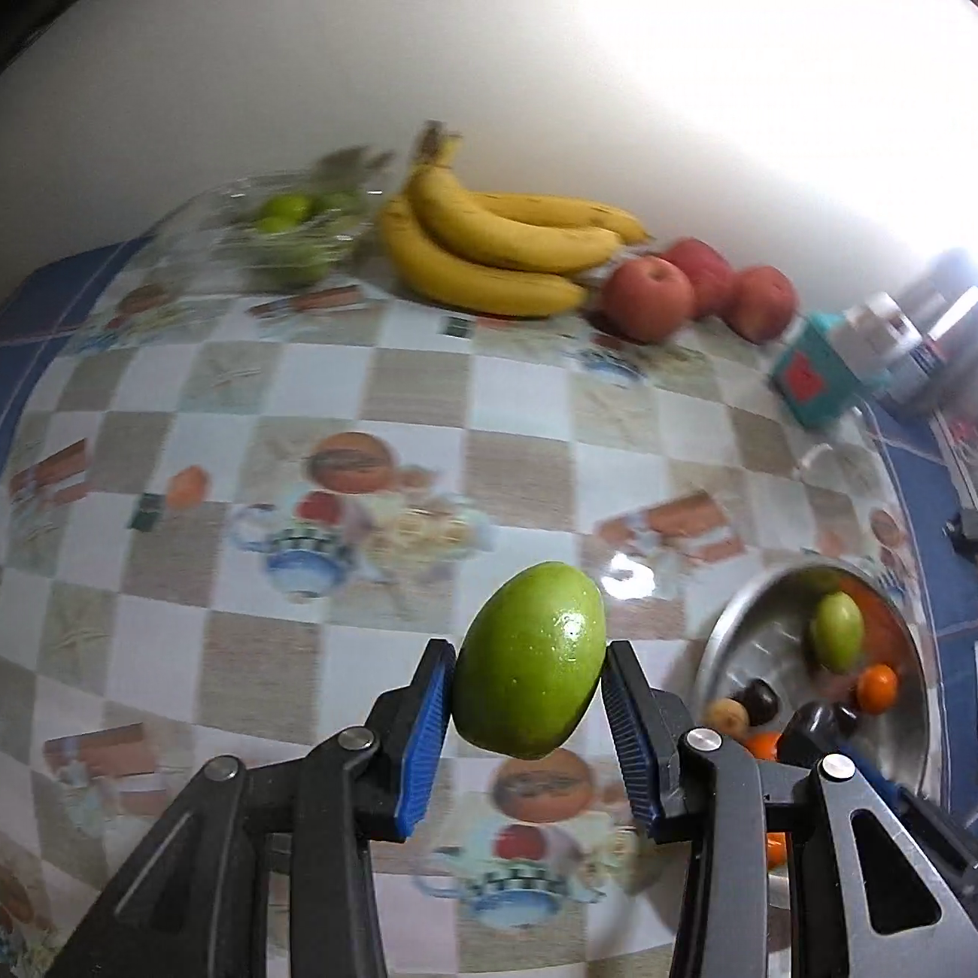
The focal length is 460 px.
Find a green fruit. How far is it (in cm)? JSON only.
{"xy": [534, 650], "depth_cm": 10.2}
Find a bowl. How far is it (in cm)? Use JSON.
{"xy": [760, 633], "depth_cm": 26.3}
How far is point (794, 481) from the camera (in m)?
0.325
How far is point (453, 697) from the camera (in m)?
0.107
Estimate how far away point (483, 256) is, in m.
0.292
